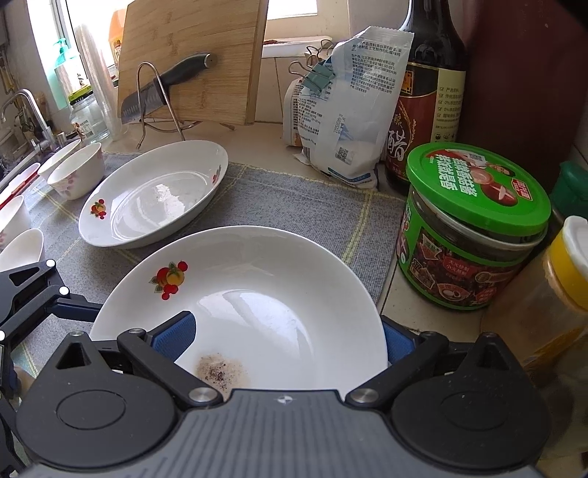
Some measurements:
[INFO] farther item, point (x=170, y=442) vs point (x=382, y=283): point (x=382, y=283)
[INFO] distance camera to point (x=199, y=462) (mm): 35
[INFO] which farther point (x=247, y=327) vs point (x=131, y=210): point (x=131, y=210)
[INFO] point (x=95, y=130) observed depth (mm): 493
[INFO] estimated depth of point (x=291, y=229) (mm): 224
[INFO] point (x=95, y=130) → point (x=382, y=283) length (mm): 683
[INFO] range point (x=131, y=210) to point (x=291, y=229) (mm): 189
